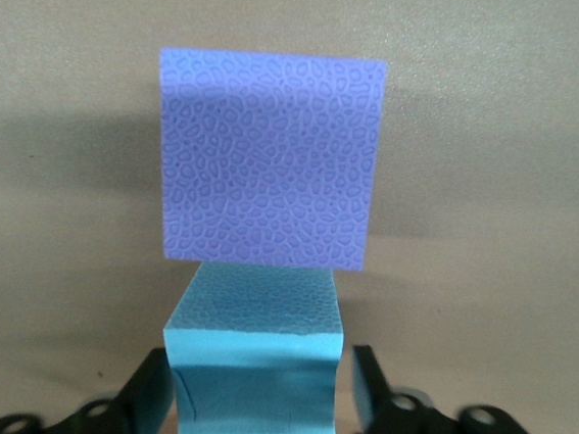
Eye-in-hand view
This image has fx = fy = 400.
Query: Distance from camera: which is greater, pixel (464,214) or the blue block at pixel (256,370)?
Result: It would be pixel (464,214).
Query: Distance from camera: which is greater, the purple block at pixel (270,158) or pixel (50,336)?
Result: It would be pixel (50,336).
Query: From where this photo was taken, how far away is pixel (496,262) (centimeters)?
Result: Pixel (496,262) sits about 18.0 centimeters away.
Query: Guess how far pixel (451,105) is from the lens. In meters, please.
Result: 0.162 meters, roughly.
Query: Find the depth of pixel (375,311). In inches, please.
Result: That's 7.4 inches.
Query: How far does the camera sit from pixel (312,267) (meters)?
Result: About 0.108 meters from the camera.
